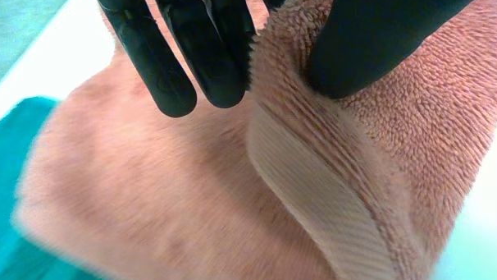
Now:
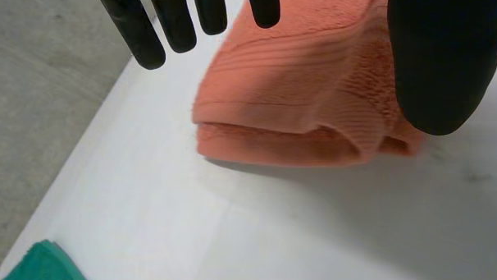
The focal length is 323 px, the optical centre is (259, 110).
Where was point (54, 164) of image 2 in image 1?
[23, 37]
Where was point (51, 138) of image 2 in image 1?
[21, 4]
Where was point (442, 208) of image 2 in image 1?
out of view
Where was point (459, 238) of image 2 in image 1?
out of view
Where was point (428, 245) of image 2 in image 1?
out of view
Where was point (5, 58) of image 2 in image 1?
out of view
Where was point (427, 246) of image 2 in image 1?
out of view
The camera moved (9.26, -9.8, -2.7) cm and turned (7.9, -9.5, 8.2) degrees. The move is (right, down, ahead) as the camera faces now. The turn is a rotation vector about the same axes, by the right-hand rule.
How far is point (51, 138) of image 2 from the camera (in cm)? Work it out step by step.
Same point in image 1: (21, 4)
Lens distortion: small
Corrected for the turn = (21, 4) rotated by (-7.9, 9.5, -8.2) degrees = (92, 86)
Disparity in y = 86 - 138 = -52 px
Pixels from centre = 86 - 110 = -24 px
Depth = (focal length · move down - pixels from centre · move ahead) / disparity = (323 · (-9.8) - (-24) · (-2.7)) / (-52) = (-3165.4 - 64.8) / (-52) = -3230.2 / (-52) = 62.1 cm
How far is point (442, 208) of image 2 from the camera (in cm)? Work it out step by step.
Same point in image 1: out of view, so can't triangulate
Estimated depth ≈ 15.4 cm
